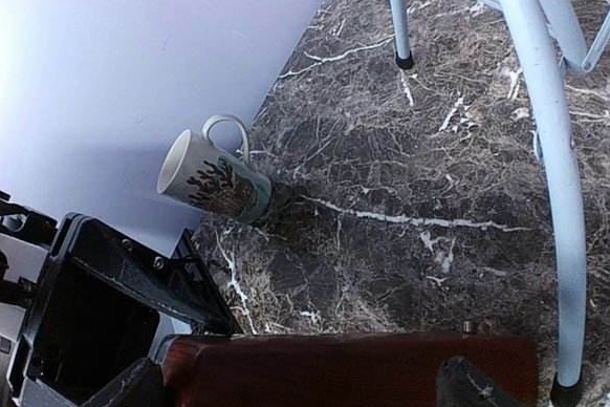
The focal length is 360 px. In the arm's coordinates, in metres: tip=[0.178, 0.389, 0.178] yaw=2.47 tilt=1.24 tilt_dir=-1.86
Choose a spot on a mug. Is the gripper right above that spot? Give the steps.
Mug: pixel (202, 176)
Where the gripper would land: (346, 385)
Offset right in the picture ≈ -0.249 m
Offset up in the picture ≈ 0.262 m
Picture right, in the arm's axes = (cos(yaw), sin(yaw)) = (cos(2.47), sin(2.47)) = (-0.783, 0.622)
Picture up, in the arm's axes = (-sin(yaw), cos(yaw)) = (-0.622, -0.783)
Move = offset right * picture right + offset up * picture up = -0.249 * (-0.783, 0.622) + 0.262 * (-0.622, -0.783) = (0.032, -0.360) m
Target = tip + move = (0.178, 0.389) + (0.032, -0.360) = (0.210, 0.029) m
Distance to move = sqrt(0.032^2 + (-0.360)^2) = 0.361 m
Lined up (within 0.02 m)? 0.361 >= 0.02, so no
